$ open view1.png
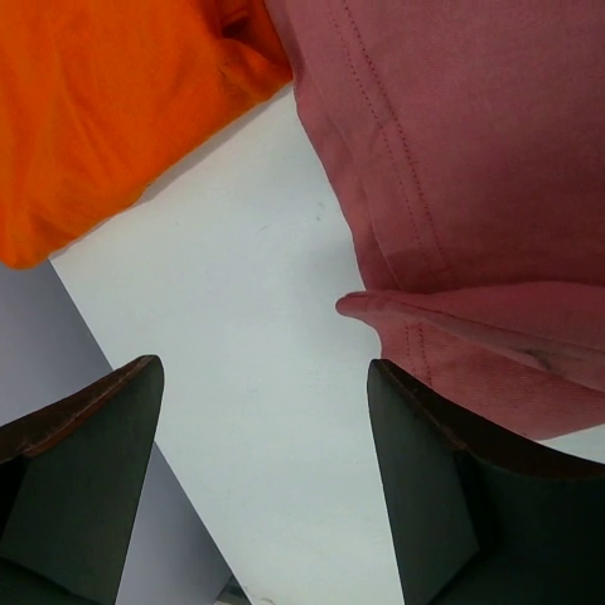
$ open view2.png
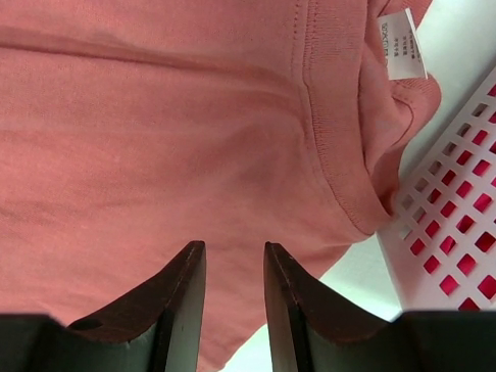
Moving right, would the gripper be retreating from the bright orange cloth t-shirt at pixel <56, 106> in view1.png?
Yes
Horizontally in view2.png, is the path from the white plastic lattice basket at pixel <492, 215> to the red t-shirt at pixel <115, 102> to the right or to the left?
Left
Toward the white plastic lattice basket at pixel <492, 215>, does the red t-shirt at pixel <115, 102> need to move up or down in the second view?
Down
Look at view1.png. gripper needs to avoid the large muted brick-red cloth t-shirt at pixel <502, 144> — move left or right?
Left
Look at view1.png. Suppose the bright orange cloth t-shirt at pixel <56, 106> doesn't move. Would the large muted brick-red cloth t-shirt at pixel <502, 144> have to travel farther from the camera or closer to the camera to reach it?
Farther
